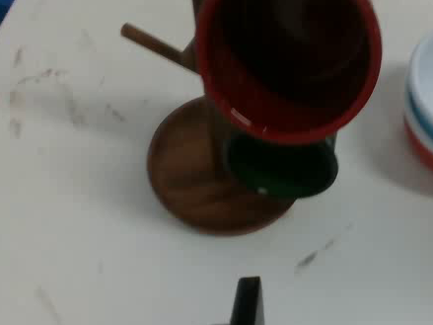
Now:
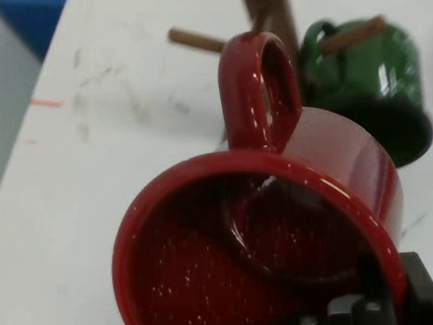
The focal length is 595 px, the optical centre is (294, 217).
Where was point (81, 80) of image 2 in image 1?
[19, 77]
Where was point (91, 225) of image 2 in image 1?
[13, 218]
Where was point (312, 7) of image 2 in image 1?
hidden
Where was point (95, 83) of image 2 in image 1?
[33, 82]
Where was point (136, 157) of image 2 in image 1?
[68, 157]
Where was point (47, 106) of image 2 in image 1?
out of view
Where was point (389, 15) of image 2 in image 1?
hidden
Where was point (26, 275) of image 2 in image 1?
out of view
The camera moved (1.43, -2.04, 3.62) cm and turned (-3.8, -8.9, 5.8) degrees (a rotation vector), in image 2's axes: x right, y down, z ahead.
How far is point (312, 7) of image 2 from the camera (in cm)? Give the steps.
Match in image 1: hidden, so can't triangulate
Depth by eye ~ 55.6 cm
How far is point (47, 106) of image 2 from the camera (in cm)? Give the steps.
Match in image 1: out of view, so can't triangulate
Depth by eye ~ 54.7 cm
